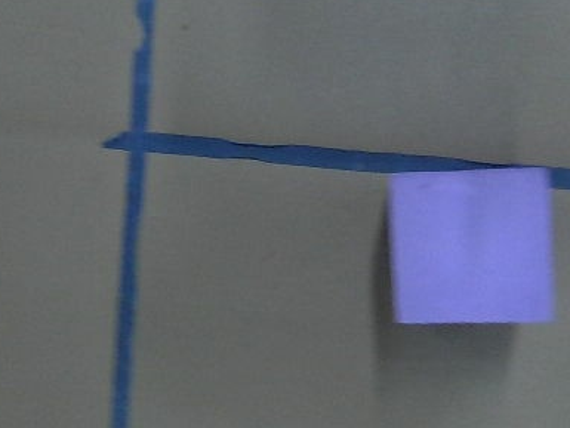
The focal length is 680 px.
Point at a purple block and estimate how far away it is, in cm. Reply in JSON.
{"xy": [471, 231], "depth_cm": 26.7}
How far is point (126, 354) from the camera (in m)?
0.35
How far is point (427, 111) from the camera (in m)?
0.32
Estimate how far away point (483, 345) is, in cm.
32.8
